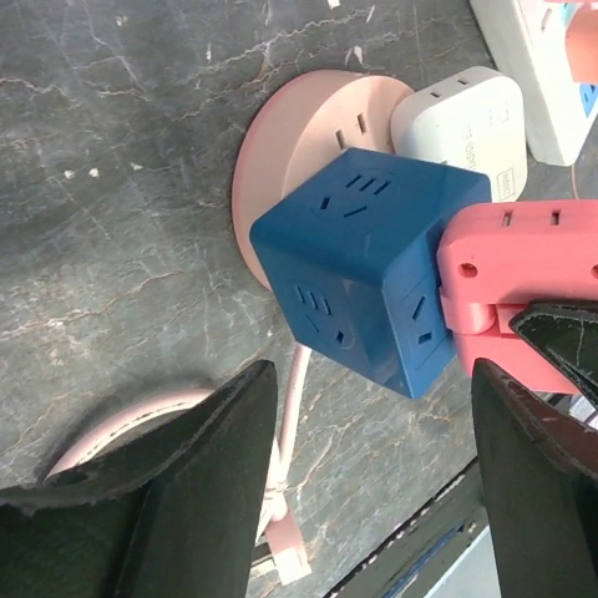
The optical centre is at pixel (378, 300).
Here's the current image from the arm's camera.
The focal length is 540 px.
Determine the 3D coordinates of the blue cube plug in the camera frame, defined as x right, y down, z forward, and express them in meters. [-0.010, -0.018, 0.162]
Work out the vector from the gripper's fingertips to the white adapter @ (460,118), giving x, y, z in meters along the camera axes x right, y down, z forward. [0.035, -0.091, 0.066]
